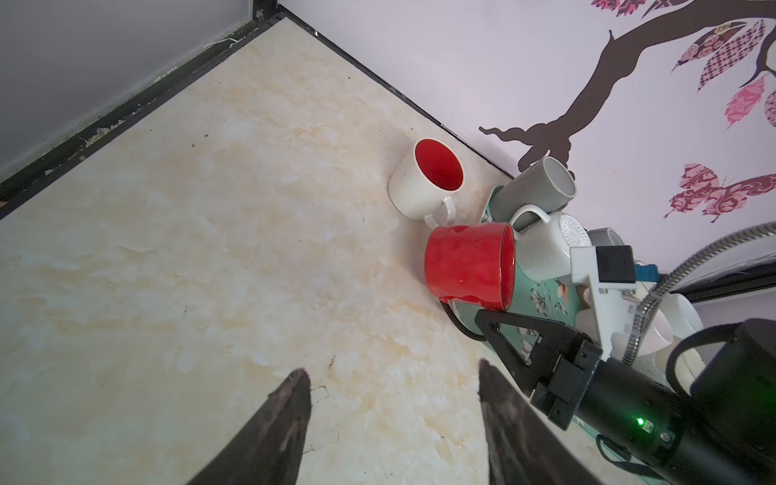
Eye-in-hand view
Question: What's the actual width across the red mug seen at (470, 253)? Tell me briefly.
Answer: 10.0cm wide.

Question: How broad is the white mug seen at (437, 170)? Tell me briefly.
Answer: The white mug seen at (437, 170): about 8.2cm.

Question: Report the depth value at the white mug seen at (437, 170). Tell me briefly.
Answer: Estimated at 39.7cm.

